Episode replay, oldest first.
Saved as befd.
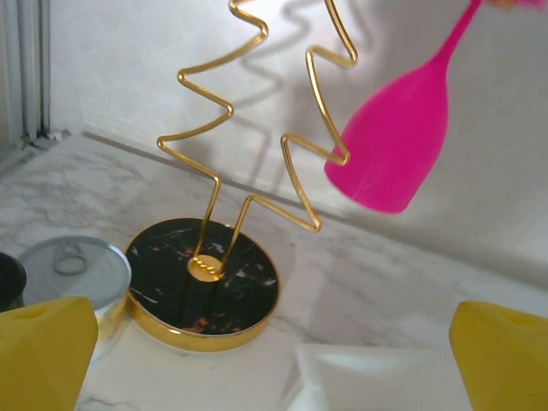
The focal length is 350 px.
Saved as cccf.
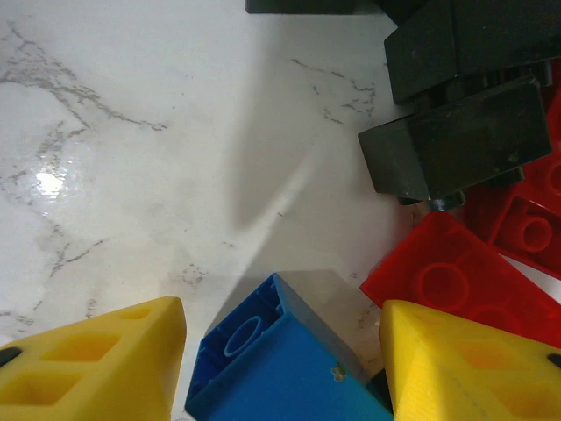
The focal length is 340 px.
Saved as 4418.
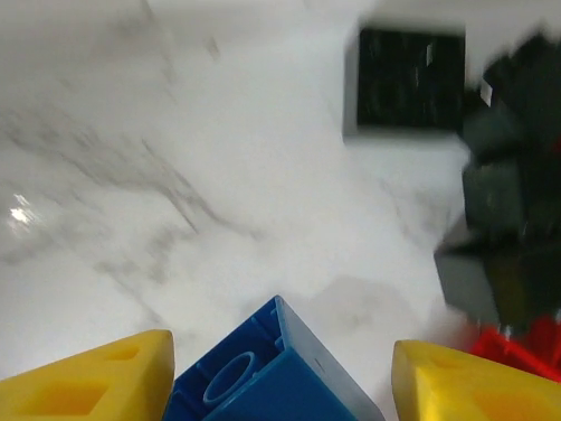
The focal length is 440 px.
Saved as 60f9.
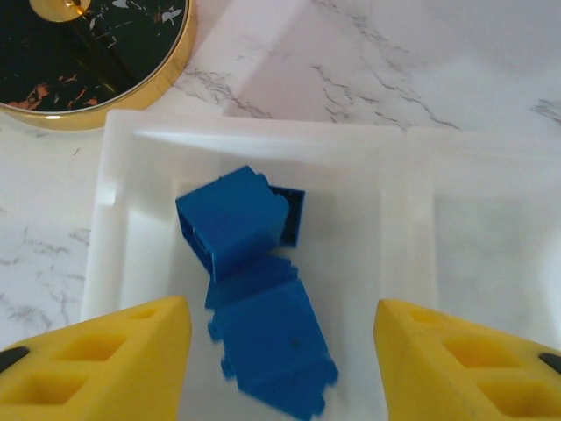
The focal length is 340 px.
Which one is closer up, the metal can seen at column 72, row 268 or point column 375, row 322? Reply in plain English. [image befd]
Of the metal can seen at column 72, row 268 and point column 375, row 322, the one in front from the camera's view is the metal can seen at column 72, row 268.
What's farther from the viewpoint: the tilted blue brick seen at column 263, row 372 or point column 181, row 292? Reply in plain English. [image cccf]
Depth comparison of the tilted blue brick seen at column 263, row 372 and point column 181, row 292: the farther is point column 181, row 292.
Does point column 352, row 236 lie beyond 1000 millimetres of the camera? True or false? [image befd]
false
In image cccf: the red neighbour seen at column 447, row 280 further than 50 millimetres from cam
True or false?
true
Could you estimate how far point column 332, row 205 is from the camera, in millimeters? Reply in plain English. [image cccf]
The estimated depth of point column 332, row 205 from the camera is 105 millimetres.
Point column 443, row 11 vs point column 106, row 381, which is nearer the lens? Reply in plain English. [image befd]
Of point column 443, row 11 and point column 106, row 381, the lower depth value goes to point column 106, row 381.
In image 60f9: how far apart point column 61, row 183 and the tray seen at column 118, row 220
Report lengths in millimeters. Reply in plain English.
Between point column 61, row 183 and the tray seen at column 118, row 220, the distance is 106 millimetres.
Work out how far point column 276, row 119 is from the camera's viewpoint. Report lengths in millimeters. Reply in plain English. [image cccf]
Looking through the camera, point column 276, row 119 is about 101 millimetres away.
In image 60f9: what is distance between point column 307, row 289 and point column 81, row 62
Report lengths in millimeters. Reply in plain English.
Going straight from point column 307, row 289 to point column 81, row 62 covers 188 millimetres.
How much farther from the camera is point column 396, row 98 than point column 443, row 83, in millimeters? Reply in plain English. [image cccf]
Compared with point column 443, row 83, point column 396, row 98 is farther from the lens by 22 millimetres.
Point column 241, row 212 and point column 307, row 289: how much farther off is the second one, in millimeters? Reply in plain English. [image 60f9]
From the viewpoint, point column 307, row 289 is farther than point column 241, row 212 by approximately 54 millimetres.
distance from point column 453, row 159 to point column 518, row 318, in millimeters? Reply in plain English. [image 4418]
The segment joining point column 453, row 159 and point column 518, row 318 has a length of 56 millimetres.
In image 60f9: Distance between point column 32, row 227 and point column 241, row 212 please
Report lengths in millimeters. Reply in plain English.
Going straight from point column 32, row 227 to point column 241, row 212 covers 141 millimetres.
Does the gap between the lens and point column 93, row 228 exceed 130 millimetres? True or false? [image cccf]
false
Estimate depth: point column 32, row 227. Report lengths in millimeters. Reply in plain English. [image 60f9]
The camera sees point column 32, row 227 at a depth of 202 millimetres.
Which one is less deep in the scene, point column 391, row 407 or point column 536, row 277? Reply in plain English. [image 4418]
Between point column 391, row 407 and point column 536, row 277, the one closer to the camera is point column 536, row 277.
